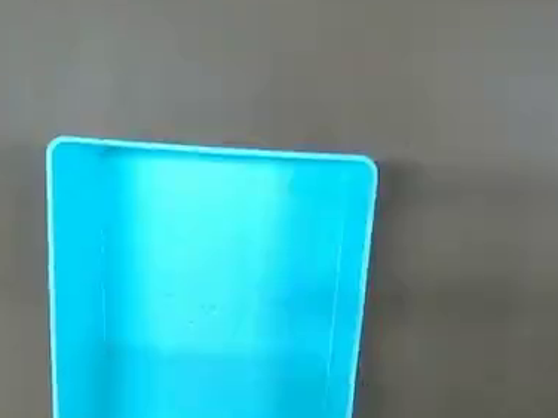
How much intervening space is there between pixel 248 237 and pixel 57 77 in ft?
0.72

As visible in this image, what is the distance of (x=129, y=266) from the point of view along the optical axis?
0.54 m

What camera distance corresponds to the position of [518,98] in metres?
0.51

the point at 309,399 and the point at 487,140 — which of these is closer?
the point at 487,140

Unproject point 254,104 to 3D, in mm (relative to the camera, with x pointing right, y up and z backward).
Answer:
(-21, 90, -516)

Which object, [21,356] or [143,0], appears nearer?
[143,0]

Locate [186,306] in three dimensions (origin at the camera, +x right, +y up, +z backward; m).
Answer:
(-0.088, -0.093, -0.541)

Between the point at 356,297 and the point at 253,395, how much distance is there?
18.2cm

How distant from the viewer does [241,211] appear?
529 mm

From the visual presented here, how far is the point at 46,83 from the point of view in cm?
51.8

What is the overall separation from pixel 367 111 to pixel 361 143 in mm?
27

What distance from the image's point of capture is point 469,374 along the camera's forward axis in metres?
0.54

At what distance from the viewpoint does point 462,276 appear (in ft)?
1.74

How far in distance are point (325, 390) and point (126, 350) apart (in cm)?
19.8

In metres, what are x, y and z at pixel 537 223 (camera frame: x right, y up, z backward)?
(0.234, -0.013, -0.522)

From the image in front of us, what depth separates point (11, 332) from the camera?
1.791 feet

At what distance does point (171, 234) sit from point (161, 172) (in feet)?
0.19

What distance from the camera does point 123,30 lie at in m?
0.51

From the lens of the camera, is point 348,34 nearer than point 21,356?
Yes

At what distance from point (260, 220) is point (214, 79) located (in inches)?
5.09

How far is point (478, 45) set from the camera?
0.51 metres
